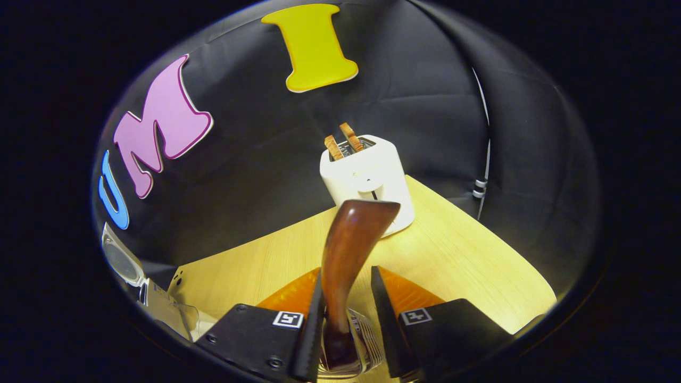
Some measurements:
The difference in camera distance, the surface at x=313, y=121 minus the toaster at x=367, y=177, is 104 mm.
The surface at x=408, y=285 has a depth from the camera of 100 mm.
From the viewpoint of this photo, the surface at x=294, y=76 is 245 mm away.
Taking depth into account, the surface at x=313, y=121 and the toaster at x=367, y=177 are 210 mm apart.
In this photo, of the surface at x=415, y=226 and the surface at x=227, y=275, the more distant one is the surface at x=227, y=275.
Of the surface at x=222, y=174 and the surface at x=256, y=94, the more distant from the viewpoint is the surface at x=222, y=174.
